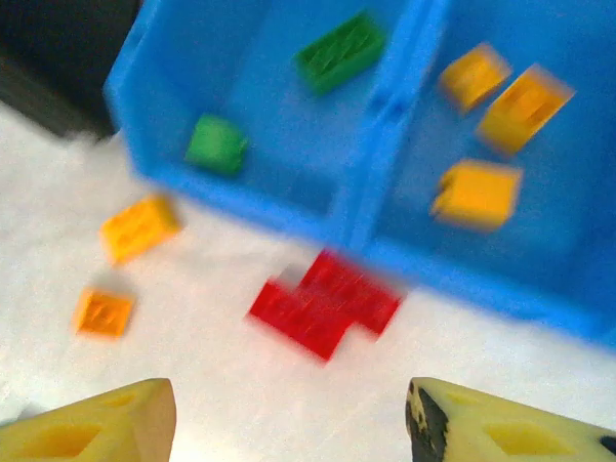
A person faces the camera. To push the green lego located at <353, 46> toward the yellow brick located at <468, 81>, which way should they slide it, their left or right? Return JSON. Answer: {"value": "left"}
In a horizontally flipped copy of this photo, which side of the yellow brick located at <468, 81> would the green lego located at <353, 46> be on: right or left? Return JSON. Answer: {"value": "right"}
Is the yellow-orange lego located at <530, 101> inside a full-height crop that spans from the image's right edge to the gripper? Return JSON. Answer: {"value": "yes"}
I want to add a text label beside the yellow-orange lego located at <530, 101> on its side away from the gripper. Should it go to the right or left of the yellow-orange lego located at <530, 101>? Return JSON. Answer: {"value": "right"}
